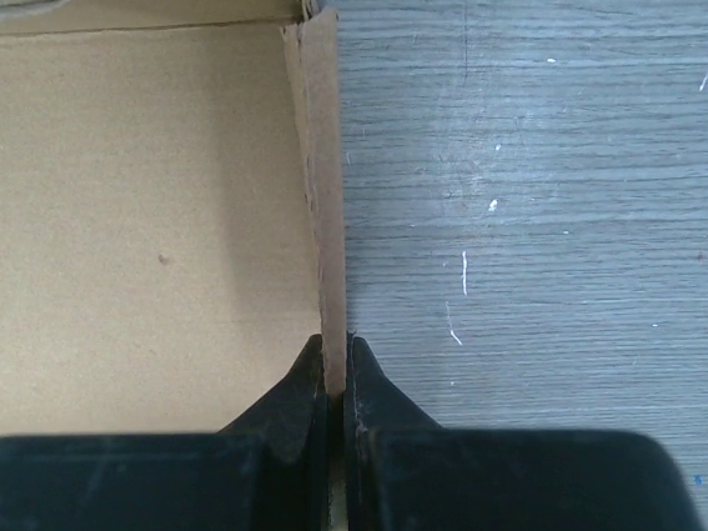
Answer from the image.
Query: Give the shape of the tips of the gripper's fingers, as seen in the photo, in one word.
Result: Pointed
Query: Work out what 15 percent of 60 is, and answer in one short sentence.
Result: 15 percent of 60 is 9.
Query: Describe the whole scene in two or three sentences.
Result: A dark gripper reaches in from the bottom of the view, with its two fingers on either side of the edge of an open cardboard box. The plain brown inside of the box fills the left side. On the right is a grey wood-grain surface with small white scratches and specks.
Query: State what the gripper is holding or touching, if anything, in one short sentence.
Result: The gripper has the side wall of a cardboard box between its fingers.
Query: Tell me if the spot at 417,316 is farther away than the paper box near 136,229. True or false?
Result: True.
